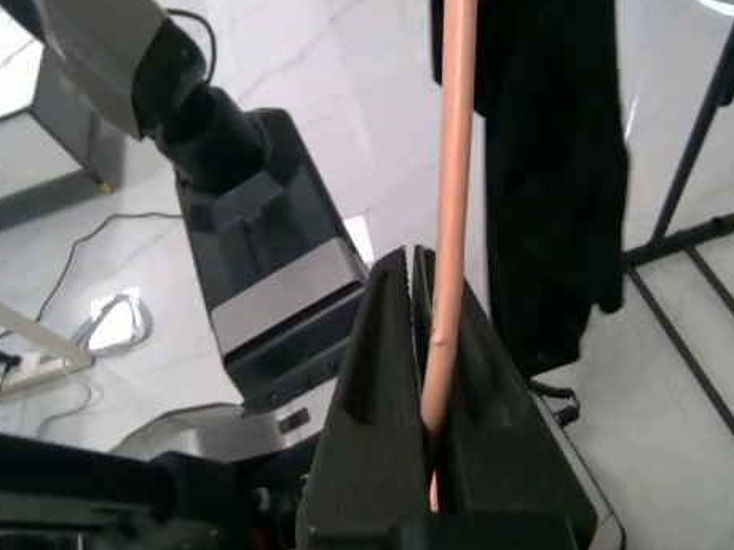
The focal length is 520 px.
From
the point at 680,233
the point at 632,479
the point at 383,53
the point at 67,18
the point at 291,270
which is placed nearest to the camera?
the point at 67,18

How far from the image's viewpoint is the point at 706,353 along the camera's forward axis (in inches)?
41.40

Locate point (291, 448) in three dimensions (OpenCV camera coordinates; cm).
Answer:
(-5.7, 13.1, 39.0)

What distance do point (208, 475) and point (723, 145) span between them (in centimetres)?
144.2

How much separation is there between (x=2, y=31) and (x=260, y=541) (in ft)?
6.49

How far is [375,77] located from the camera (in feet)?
5.54

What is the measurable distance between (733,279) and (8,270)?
206.0cm

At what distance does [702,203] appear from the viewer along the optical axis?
121.5 cm

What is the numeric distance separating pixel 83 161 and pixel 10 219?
48.1 centimetres

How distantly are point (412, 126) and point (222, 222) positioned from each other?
1150mm

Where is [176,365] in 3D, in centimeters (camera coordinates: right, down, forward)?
(-48.8, 23.2, 132.4)

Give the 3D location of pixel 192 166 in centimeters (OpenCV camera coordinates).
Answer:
(-16.4, -10.2, 48.6)

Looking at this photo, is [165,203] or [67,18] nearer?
[67,18]

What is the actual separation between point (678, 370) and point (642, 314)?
13.8 cm

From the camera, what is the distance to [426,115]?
156.4cm

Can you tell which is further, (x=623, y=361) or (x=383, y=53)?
(x=383, y=53)

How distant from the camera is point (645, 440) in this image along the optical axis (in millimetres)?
1000

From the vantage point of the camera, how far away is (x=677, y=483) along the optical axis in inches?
37.42

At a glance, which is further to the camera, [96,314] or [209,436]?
[96,314]

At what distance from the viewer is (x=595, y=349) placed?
43.65 inches

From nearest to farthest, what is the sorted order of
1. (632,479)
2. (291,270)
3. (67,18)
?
(67,18), (291,270), (632,479)

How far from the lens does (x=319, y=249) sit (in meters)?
0.45

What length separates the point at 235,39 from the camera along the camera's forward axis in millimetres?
2023
